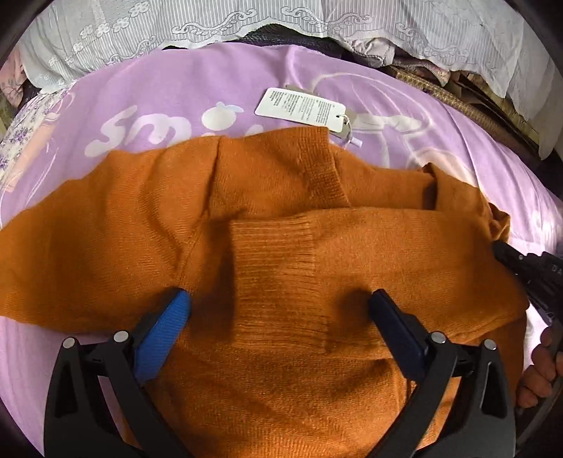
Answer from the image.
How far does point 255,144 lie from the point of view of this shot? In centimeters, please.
13.7

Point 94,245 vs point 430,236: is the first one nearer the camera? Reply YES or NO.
YES

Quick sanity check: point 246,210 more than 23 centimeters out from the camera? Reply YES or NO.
NO

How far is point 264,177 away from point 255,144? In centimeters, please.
2.8

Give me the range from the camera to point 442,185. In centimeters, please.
14.2

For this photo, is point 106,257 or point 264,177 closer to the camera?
point 106,257

